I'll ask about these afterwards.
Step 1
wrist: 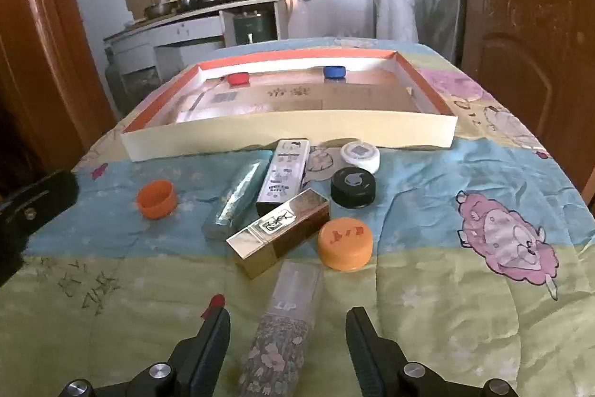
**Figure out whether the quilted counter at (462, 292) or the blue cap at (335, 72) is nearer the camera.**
the quilted counter

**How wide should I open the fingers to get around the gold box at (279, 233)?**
2.3 centimetres

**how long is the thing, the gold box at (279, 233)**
6.1 centimetres

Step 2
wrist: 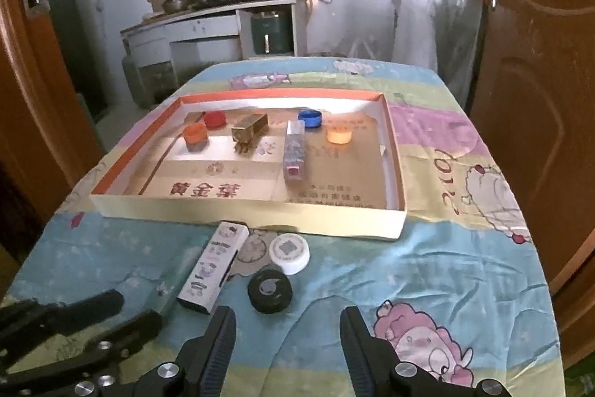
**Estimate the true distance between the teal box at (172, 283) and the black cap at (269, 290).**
7.5 centimetres

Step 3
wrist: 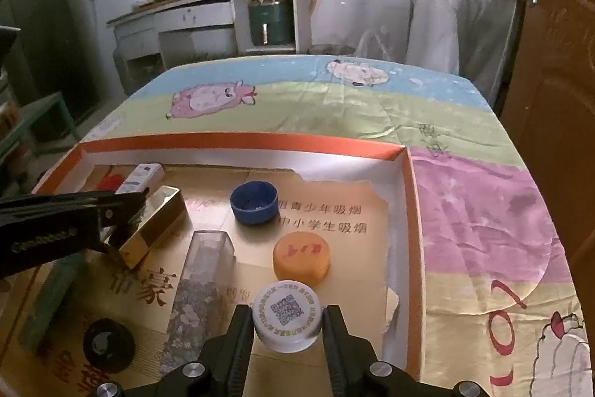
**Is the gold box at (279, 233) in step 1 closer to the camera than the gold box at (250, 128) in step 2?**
yes

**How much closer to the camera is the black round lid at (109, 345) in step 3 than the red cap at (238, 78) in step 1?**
22.8 centimetres

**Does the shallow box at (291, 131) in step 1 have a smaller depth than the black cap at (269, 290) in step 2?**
no

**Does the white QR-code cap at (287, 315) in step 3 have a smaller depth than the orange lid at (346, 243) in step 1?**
yes

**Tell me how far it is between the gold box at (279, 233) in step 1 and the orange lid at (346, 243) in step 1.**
3.5 centimetres

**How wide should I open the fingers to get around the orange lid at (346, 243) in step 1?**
2.8 centimetres

